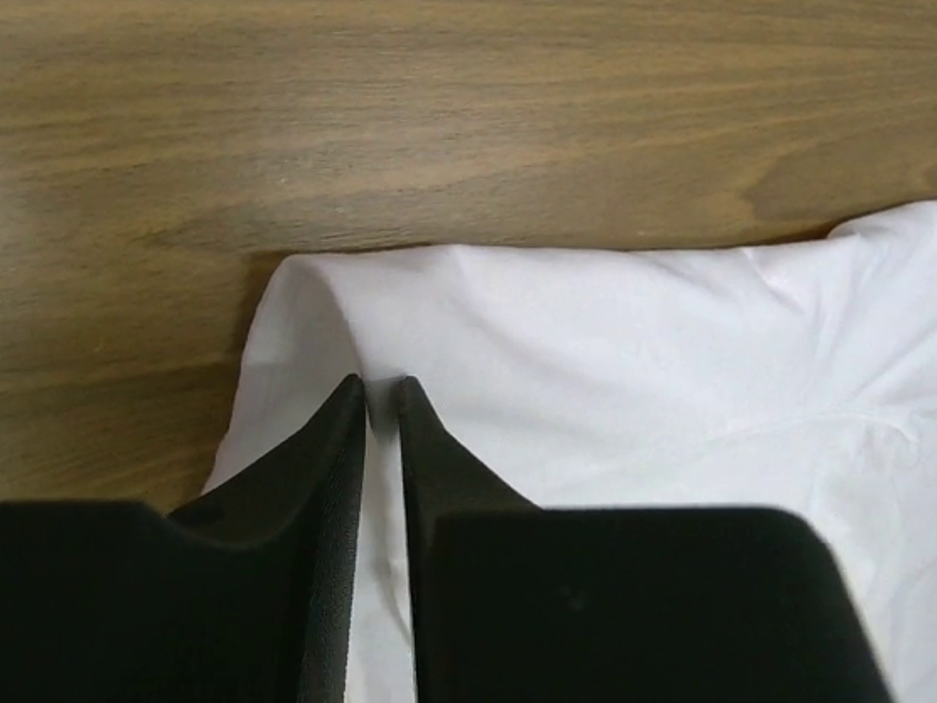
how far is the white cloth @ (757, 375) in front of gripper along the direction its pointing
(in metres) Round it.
0.05
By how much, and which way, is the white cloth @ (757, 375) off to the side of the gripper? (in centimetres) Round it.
right 13
